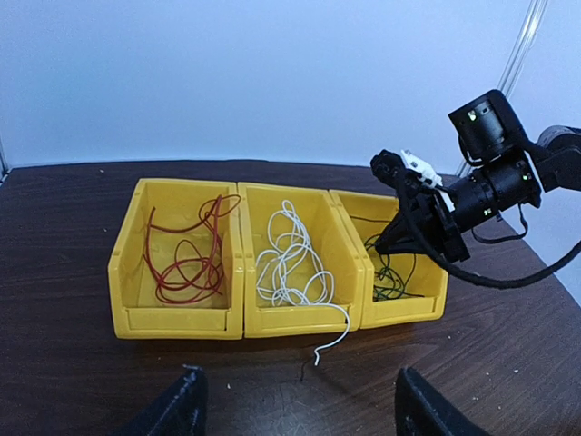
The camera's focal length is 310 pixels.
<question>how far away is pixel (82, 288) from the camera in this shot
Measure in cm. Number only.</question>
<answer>28.2</answer>
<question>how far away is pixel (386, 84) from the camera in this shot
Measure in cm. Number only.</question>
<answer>59.1</answer>
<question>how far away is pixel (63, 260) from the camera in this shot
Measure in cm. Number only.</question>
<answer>29.9</answer>
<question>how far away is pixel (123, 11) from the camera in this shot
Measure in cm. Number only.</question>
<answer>34.7</answer>
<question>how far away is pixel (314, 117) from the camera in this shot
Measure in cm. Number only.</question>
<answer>59.9</answer>
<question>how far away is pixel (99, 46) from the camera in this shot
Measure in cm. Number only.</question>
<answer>36.8</answer>
